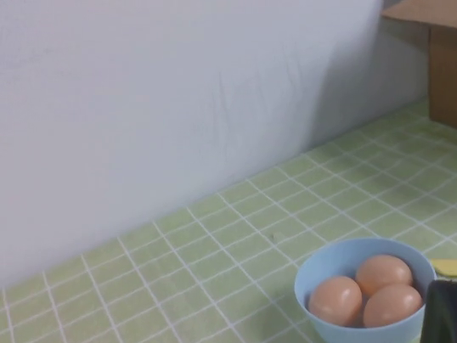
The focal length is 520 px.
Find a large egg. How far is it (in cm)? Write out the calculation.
Position in the image: (382, 271)
Opposite edges: (356, 280), (407, 266)
Size in the image = √((407 − 356)² + (280 − 266)²) = 53 px
True size ≈ 4.9 cm
Distance from the camera = focal length × true size ÷ size in the image = 520 × 4.9 ÷ 53 = 48.1 cm
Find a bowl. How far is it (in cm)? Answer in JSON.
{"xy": [336, 259], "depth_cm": 50.6}
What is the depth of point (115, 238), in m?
0.714
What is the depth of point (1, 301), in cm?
64.6
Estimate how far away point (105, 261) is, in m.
0.670
